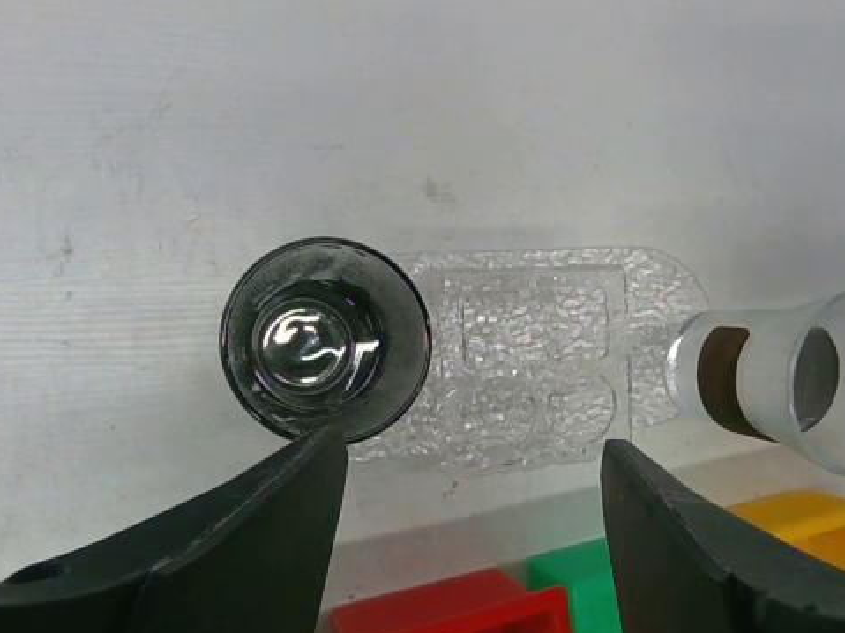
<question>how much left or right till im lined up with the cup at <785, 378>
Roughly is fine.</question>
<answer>Maybe 5 inches right.</answer>
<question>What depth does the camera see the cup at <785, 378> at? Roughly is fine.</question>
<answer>11 inches or so.</answer>
